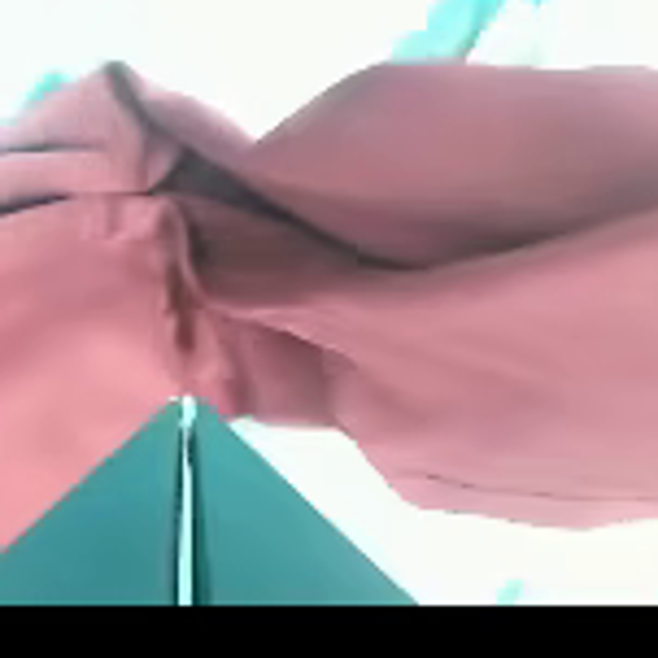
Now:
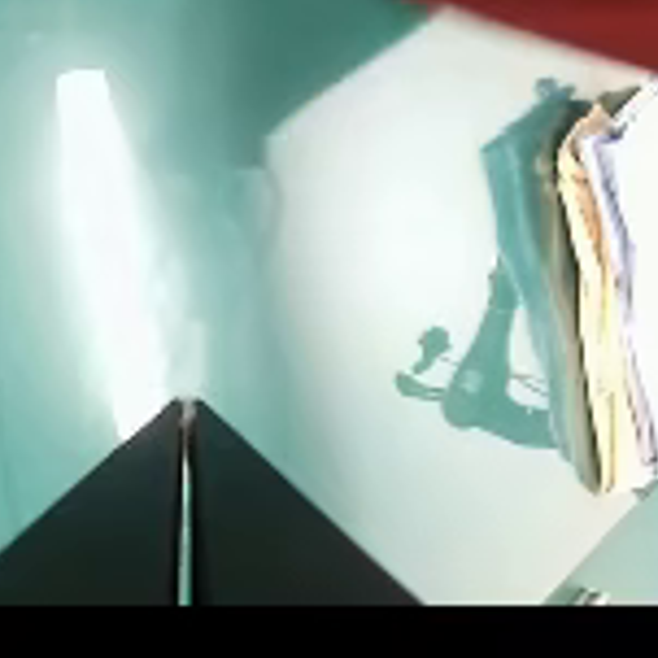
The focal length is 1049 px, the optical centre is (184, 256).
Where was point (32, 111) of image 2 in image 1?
out of view
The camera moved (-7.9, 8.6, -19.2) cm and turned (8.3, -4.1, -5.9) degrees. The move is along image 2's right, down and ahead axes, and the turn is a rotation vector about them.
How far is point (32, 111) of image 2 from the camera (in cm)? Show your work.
Same point in image 1: out of view, so can't triangulate
Depth ≈ 47.0 cm
